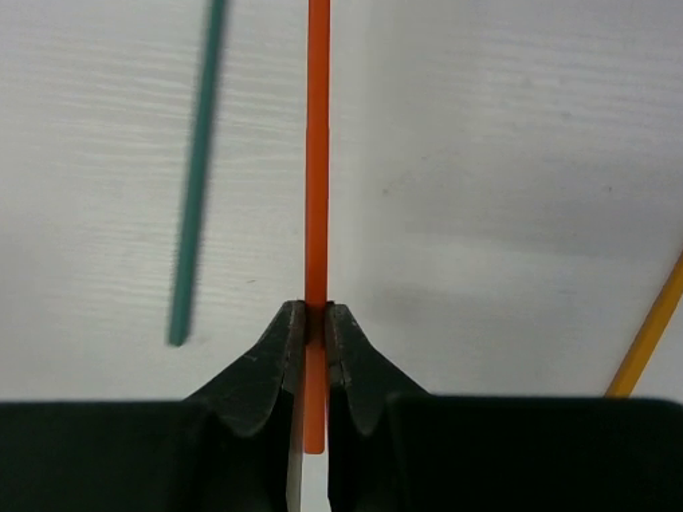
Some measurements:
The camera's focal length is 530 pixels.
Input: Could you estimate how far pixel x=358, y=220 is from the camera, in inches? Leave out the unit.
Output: 7.6
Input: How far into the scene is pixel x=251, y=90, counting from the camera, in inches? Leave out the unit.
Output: 7.1
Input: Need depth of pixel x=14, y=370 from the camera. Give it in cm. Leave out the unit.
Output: 23.0
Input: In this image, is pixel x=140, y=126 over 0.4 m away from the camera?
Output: No
